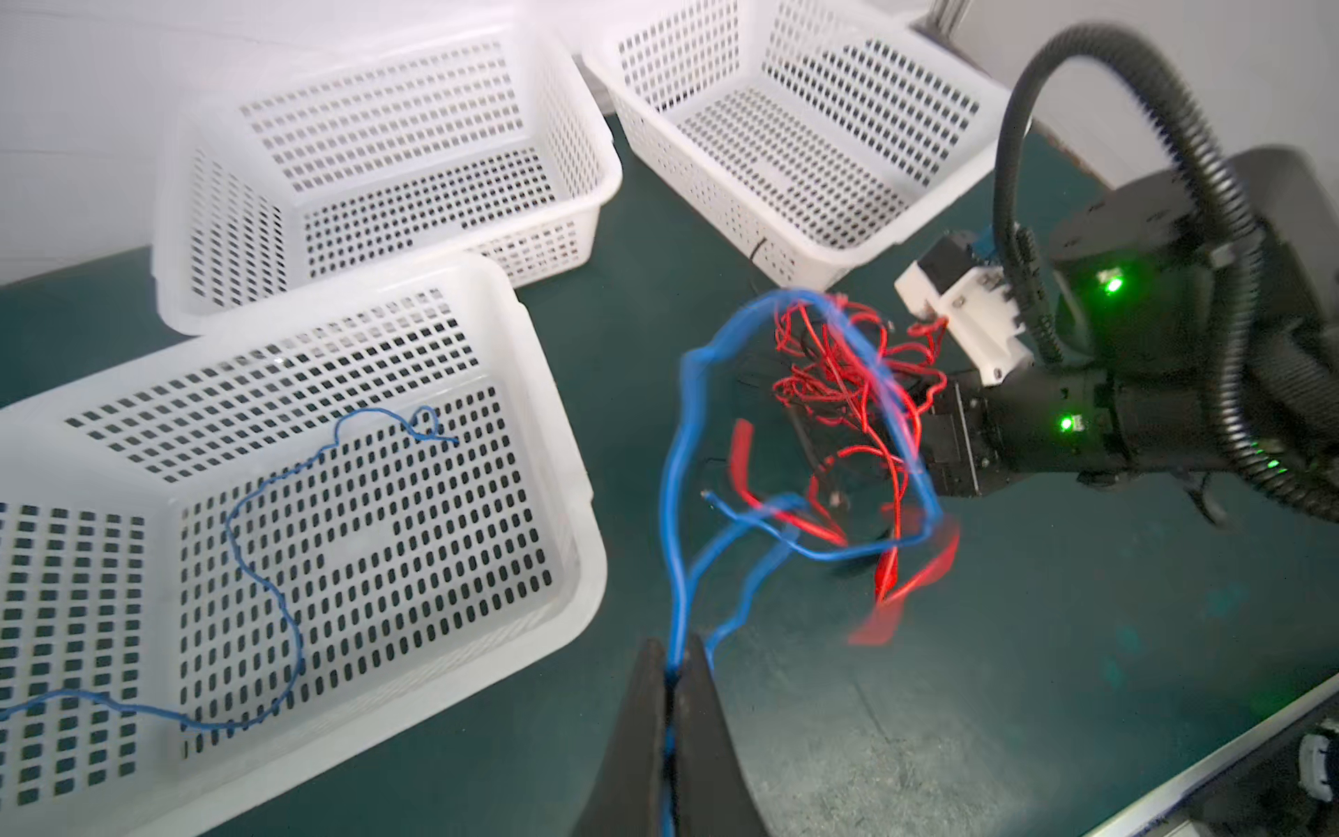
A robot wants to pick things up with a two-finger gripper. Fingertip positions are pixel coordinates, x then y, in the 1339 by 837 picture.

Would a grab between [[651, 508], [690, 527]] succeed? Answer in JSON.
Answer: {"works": false, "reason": "blocked"}

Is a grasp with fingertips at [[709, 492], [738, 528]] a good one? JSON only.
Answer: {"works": false, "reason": "misses"}

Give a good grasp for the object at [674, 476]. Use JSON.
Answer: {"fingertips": [[656, 556], [701, 591]]}

